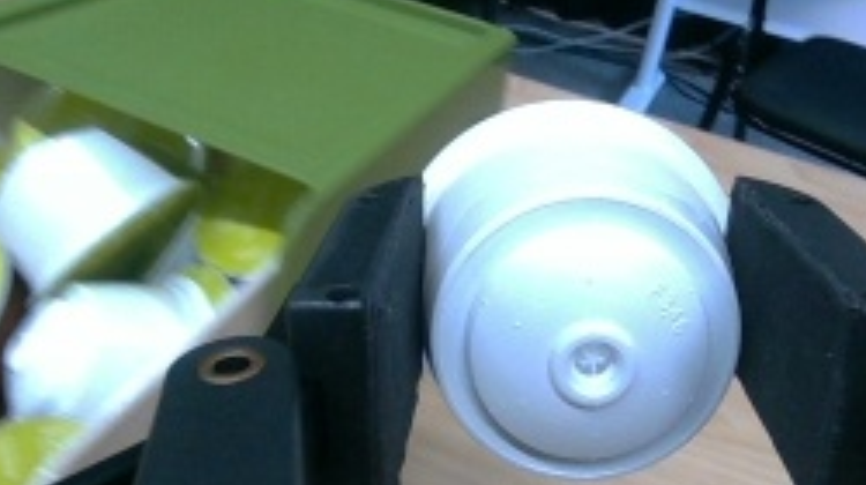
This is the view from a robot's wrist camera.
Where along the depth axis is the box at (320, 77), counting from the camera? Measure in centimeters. 22.2
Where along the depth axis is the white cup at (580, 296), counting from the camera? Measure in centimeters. 8.4
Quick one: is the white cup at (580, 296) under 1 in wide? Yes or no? no
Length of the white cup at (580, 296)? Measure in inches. 2.0
